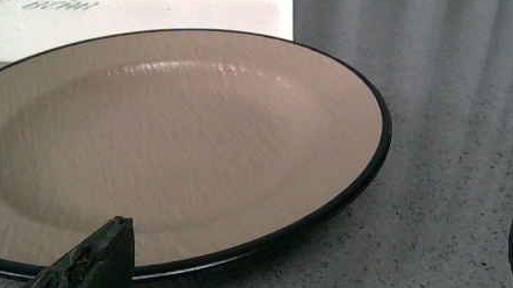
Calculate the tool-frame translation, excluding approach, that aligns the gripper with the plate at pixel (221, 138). 3.9 centimeters to the left / 6.6 centimeters down.
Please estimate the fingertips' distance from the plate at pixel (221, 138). Approximately 16.6 centimeters.
